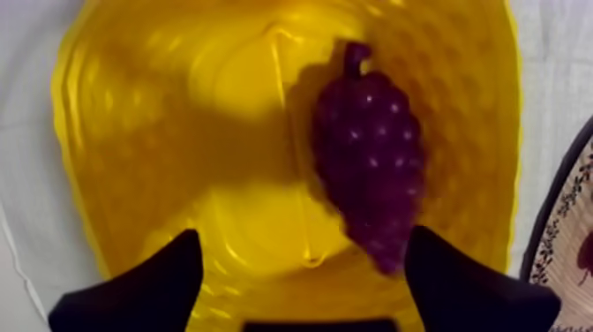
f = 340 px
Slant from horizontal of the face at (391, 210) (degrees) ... 8
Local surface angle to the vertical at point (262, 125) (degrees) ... 89
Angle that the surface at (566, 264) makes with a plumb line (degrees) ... 80
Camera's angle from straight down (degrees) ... 17
